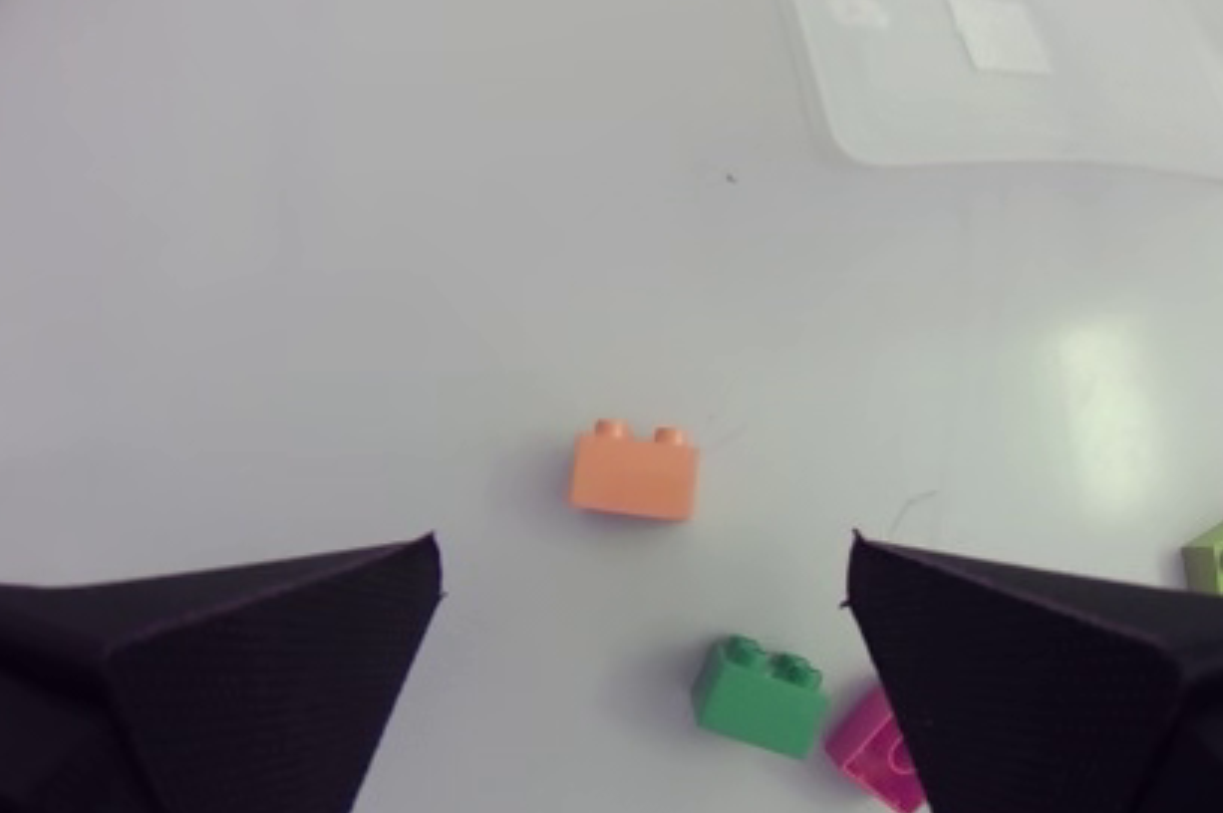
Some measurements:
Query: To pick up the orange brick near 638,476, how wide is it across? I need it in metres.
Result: Roughly 0.020 metres.
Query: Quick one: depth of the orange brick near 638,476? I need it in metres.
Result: Roughly 0.170 metres.
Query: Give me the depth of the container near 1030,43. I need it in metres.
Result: Roughly 0.229 metres.
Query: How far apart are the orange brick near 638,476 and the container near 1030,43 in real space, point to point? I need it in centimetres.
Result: Roughly 24.4 centimetres.
